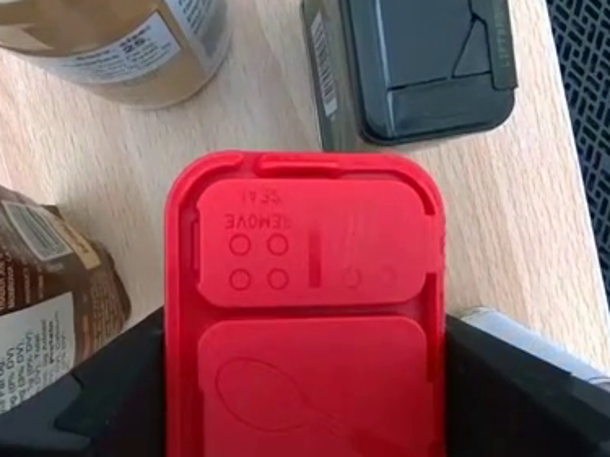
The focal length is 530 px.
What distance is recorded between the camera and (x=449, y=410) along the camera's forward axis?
3.62 inches

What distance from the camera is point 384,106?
104 mm

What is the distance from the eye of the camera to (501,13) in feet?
0.339

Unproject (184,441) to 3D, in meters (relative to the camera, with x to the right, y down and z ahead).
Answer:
(-0.019, 0.033, 0.080)

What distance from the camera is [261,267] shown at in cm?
8.3

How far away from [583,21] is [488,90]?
49.3cm

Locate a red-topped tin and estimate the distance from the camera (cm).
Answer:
(303, 334), 8.4 cm

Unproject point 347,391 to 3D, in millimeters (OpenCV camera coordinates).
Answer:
(7, 26, 85)

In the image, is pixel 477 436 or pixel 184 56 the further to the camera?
pixel 184 56

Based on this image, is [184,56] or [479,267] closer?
[184,56]

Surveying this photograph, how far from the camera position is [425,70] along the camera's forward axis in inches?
4.09

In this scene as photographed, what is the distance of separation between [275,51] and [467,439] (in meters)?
0.140

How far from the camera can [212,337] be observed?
3.18 inches

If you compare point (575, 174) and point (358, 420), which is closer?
point (358, 420)

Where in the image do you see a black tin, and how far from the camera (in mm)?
(413, 33), 104 mm

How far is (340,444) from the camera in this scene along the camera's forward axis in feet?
0.277

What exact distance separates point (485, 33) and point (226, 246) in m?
0.065

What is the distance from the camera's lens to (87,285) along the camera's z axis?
15.3cm
